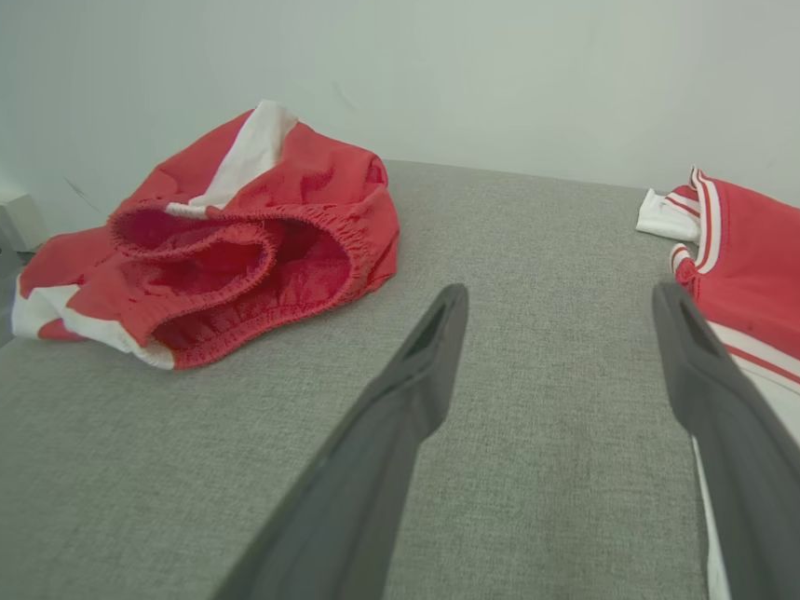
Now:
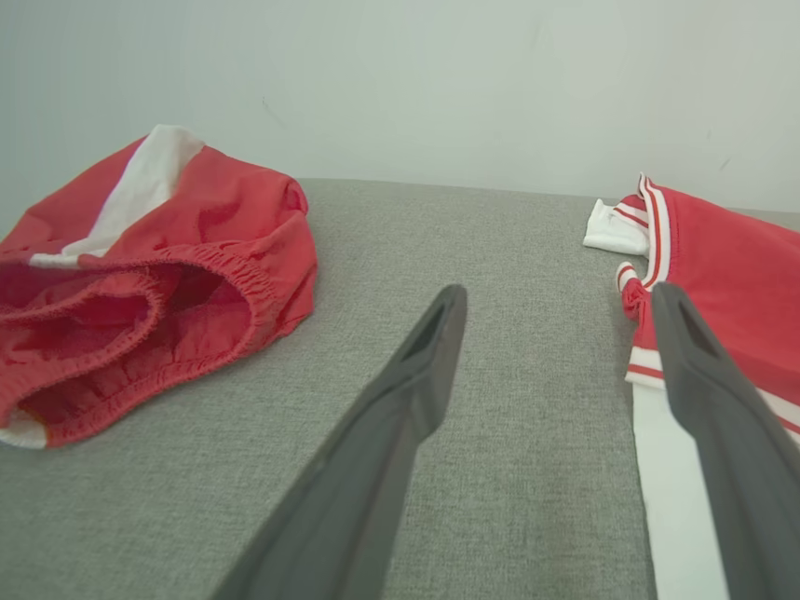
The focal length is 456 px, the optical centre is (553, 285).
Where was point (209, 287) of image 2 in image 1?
[306, 245]
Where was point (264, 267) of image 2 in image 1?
[360, 228]
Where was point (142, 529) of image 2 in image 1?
[259, 440]
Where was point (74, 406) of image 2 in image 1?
[193, 338]
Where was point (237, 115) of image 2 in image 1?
[311, 98]
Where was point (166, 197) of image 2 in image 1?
[272, 163]
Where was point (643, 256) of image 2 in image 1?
[693, 242]
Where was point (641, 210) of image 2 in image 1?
[692, 199]
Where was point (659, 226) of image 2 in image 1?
[711, 215]
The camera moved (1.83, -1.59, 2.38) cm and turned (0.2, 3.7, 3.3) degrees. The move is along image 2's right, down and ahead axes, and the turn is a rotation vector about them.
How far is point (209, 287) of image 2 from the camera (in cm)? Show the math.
In image 1: (306, 245)
Lens distortion: too large to triangulate
Depth by eye ~ 24.8 cm
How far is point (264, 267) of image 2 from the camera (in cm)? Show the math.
In image 1: (360, 228)
Lens distortion: small
Corrected for the turn = (360, 228) rotated by (-0.2, -3.7, -3.3) degrees = (321, 240)
Disparity in x = 321 - 264 = 57 px
Pixels from centre = 321 - 553 = -232 px
Depth = (focal length * move right - pixels from centre * move ahead) / disparity = (456 * 1.83 - (-232) * 2.38) / 57 = (834.48 - (-552.16)) / 57 = 1386.64 / 57 = 24.3 cm
